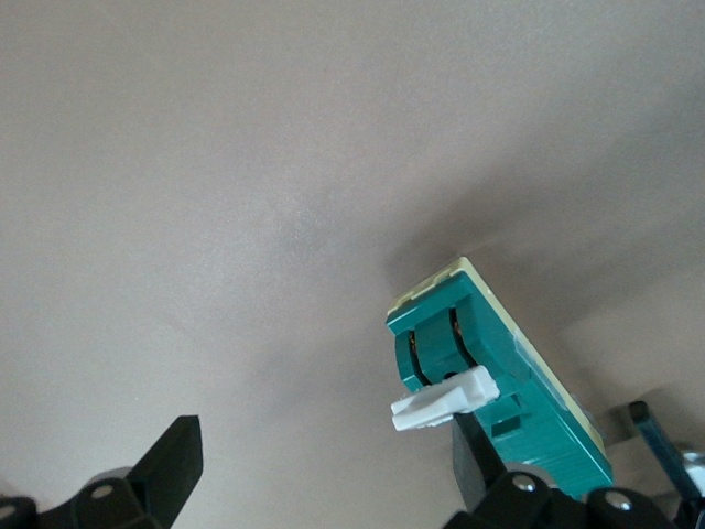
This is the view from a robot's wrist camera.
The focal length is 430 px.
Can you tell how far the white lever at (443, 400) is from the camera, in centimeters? 15.4 cm.
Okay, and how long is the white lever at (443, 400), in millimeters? 41 mm.
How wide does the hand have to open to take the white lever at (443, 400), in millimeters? 13 mm.
